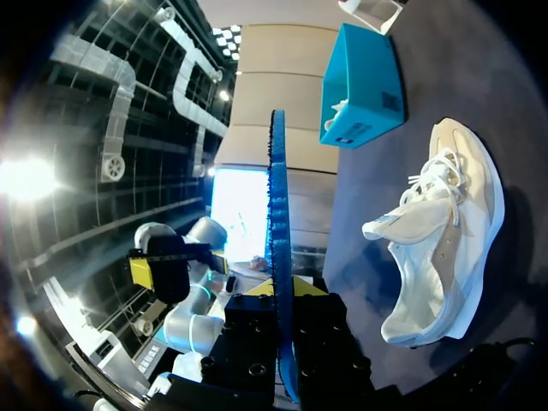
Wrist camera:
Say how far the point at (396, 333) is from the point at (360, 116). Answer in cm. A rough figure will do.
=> ~40 centimetres
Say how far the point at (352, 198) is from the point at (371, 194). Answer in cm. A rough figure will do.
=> ~16 centimetres
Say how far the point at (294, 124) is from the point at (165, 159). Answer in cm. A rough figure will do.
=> ~464 centimetres
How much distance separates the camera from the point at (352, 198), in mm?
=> ~644 millimetres
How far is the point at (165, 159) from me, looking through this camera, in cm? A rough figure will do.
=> ~460 centimetres
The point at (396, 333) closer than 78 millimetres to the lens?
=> No
